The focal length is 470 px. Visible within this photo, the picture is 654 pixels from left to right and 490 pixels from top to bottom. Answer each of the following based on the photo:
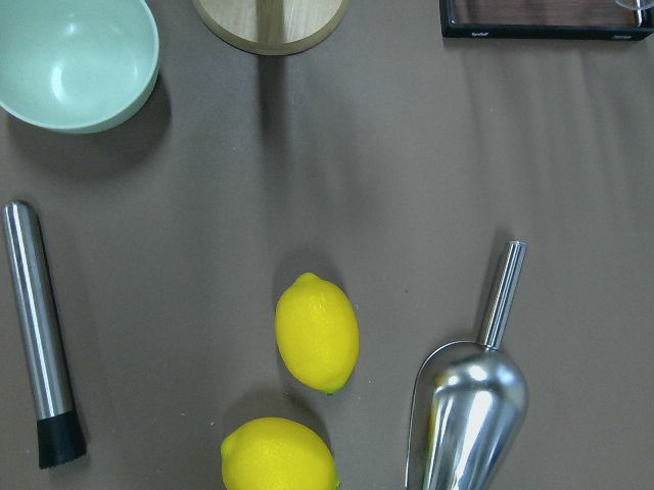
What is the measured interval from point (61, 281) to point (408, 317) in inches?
11.49

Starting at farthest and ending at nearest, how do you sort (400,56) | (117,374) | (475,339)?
(400,56) > (475,339) > (117,374)

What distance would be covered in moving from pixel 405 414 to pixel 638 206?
0.970ft

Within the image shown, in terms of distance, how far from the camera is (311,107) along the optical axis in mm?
429

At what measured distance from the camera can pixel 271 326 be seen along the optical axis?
40.0cm

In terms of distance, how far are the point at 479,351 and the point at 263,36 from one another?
0.34 metres

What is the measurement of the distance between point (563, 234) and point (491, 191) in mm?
78

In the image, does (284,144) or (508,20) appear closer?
(284,144)

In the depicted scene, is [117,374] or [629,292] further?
[629,292]

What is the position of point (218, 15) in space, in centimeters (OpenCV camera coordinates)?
(-9.8, -20.3, 42.1)

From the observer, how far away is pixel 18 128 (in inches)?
15.77

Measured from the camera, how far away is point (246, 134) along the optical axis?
0.42 m

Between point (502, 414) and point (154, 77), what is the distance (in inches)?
15.33

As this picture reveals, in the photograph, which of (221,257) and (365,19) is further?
(365,19)

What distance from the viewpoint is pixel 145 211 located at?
0.40 meters

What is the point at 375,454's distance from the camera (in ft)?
1.29

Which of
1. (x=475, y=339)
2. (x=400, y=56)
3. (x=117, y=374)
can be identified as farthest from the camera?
(x=400, y=56)

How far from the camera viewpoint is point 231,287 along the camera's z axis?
401mm

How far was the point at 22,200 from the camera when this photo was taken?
393 mm

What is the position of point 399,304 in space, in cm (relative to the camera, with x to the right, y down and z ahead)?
(6.2, 5.4, 41.3)

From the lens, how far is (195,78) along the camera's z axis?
0.42 metres

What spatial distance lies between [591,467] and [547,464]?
0.04 meters

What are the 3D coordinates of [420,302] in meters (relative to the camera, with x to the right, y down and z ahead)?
(0.081, 0.052, 0.415)
